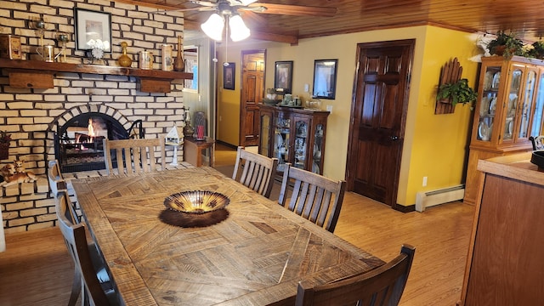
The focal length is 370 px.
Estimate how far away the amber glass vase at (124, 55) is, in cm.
378.7
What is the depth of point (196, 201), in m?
2.12
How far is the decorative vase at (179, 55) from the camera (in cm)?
412.1
